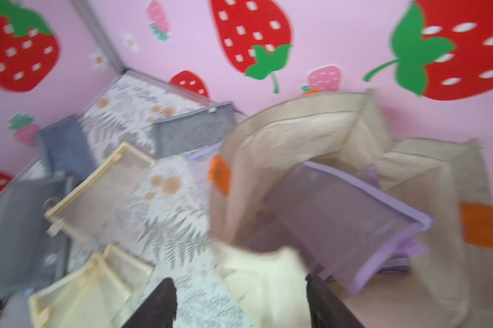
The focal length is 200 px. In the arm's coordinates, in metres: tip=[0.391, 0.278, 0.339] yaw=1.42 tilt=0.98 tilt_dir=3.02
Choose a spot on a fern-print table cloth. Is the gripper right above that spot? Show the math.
Fern-print table cloth: at (159, 225)
Going straight down, the gripper lands at: (248, 296)
Offset right in the picture ≈ -0.194 m
Offset up in the picture ≈ 0.124 m
Picture right, in the arm's axes = (cos(yaw), sin(yaw)) = (cos(1.42), sin(1.42)) = (0.150, 0.989)
Picture up, in the arm's axes = (-sin(yaw), cos(yaw)) = (-0.989, 0.150)
Move = offset right * picture right + offset up * picture up = -0.194 * (0.150, 0.989) + 0.124 * (-0.989, 0.150) = (-0.152, -0.173) m
Goal = tip + move = (0.391, 0.278) + (-0.152, -0.173) = (0.239, 0.105) m
Distance to move = sqrt((-0.152)^2 + (-0.173)^2) = 0.230 m
Lined up (within 0.02 m)? 0.230 >= 0.02, so no
